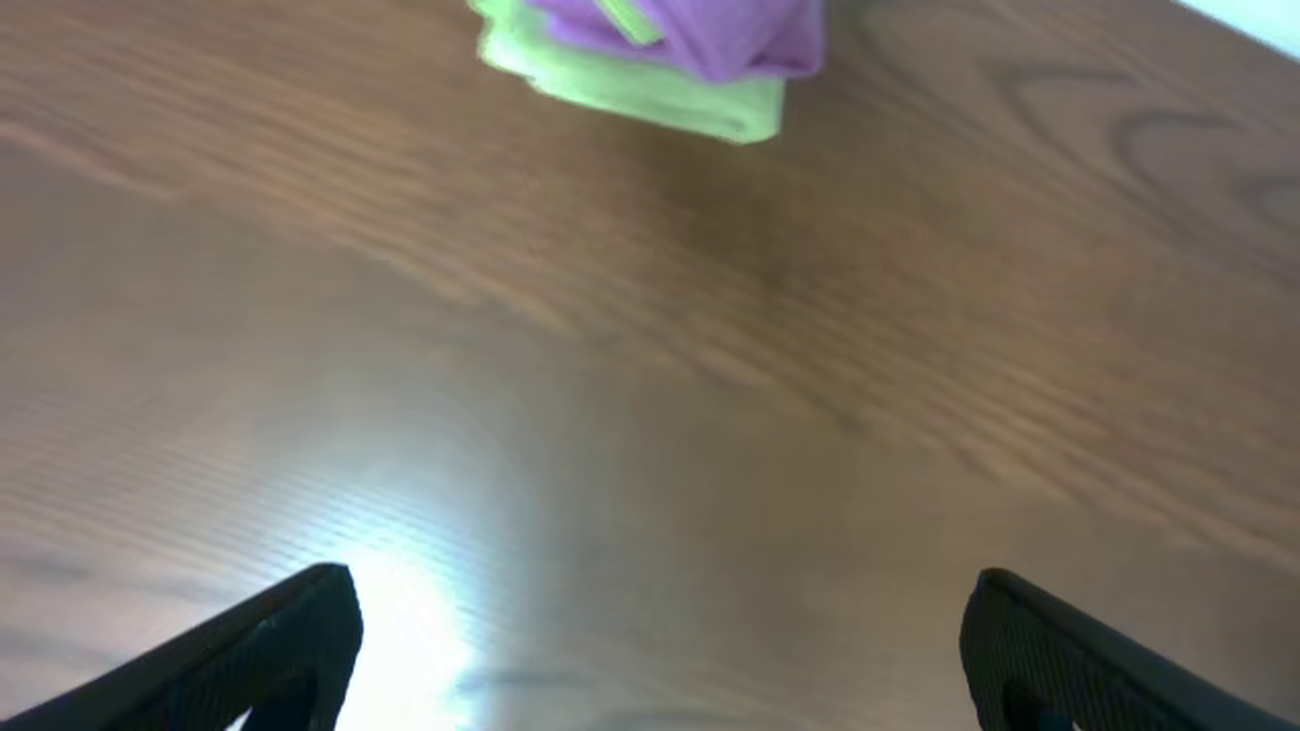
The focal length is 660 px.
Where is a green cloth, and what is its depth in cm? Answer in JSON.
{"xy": [646, 92], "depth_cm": 35.3}
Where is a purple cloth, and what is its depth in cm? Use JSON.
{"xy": [734, 39], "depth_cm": 30.5}
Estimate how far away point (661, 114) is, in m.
0.365
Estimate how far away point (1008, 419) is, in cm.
42.2
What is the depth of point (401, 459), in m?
0.360
